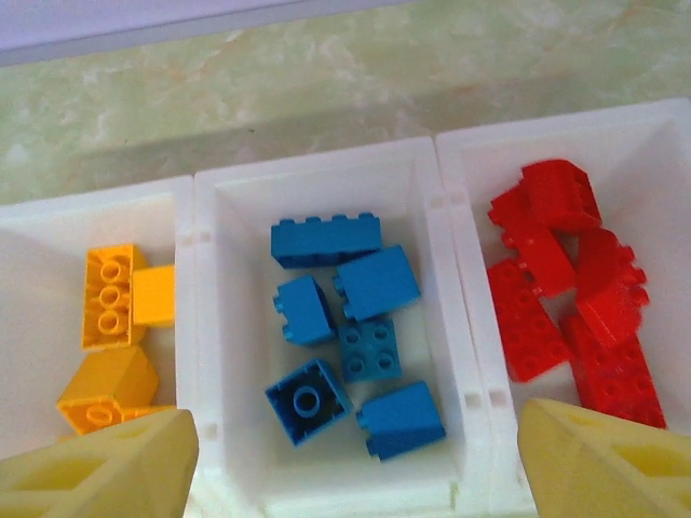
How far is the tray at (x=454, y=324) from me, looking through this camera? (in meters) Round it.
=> Depth: 0.18 m.
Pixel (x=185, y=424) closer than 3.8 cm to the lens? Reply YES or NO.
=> NO.
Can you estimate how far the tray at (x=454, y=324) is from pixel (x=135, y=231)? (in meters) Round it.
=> Roughly 0.19 m in a straight line.
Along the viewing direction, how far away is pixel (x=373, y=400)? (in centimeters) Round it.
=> 23 cm.
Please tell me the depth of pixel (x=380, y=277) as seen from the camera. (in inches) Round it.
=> It's 9 in away.
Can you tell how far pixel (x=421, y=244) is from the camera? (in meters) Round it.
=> Estimated at 0.22 m.
